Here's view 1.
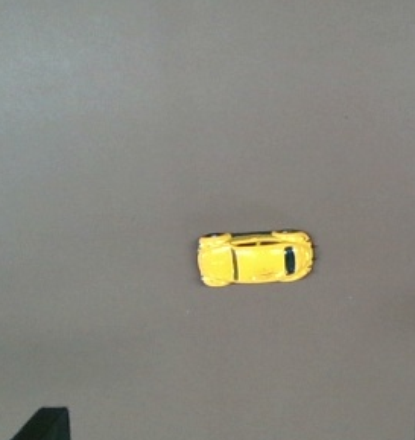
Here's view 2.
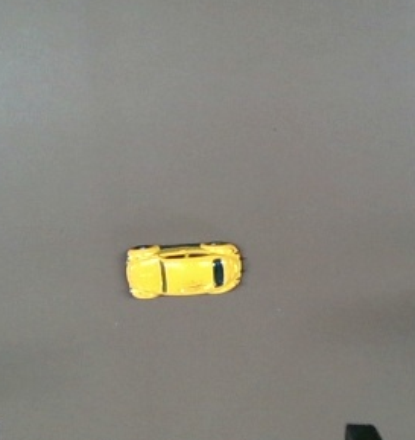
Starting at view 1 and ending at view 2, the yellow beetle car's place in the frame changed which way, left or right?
left
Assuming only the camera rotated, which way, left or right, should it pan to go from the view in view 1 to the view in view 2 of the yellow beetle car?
right
